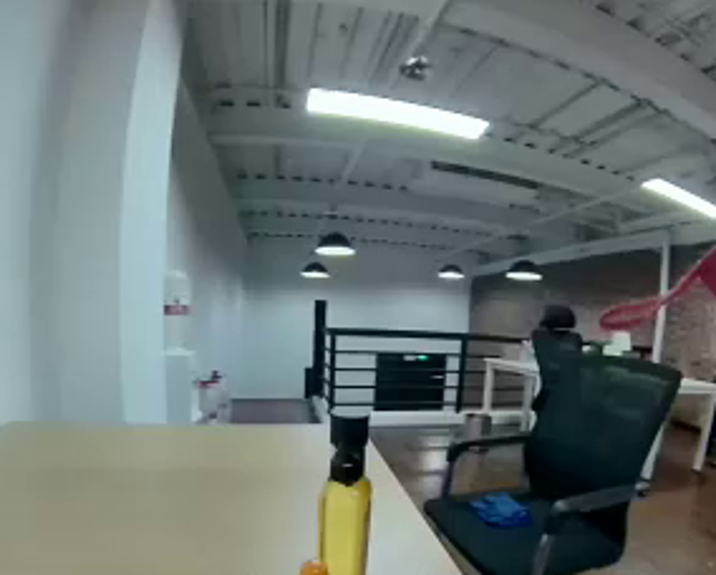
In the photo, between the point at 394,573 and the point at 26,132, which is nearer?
the point at 394,573

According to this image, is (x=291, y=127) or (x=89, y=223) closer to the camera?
(x=89, y=223)

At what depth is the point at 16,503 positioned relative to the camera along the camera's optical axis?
38.5cm

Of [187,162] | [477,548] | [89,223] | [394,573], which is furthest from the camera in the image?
[187,162]

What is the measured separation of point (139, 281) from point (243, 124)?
2.482 metres

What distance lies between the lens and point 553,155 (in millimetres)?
3922

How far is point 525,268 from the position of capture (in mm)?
4919

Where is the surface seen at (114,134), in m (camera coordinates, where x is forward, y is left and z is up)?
(1.196, 0.822, 0.573)

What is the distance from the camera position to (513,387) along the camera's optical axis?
13.977 ft

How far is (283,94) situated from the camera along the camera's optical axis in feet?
10.588

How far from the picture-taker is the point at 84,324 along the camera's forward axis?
1116 mm

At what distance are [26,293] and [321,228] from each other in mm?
4713

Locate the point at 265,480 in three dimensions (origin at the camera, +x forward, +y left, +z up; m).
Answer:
(0.587, 0.159, -0.330)

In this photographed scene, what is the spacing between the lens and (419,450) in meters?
3.141

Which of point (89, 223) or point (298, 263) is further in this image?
point (298, 263)

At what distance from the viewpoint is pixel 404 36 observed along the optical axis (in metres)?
2.497

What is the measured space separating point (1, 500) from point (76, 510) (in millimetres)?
147

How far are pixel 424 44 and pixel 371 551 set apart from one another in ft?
9.807

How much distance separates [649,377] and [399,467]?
2172 mm

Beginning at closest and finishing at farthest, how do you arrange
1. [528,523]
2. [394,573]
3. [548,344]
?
[394,573] → [528,523] → [548,344]

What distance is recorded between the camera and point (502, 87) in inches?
116.06

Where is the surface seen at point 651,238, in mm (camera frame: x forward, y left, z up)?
(4424, -3747, 805)

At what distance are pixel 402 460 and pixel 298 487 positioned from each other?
261.6cm
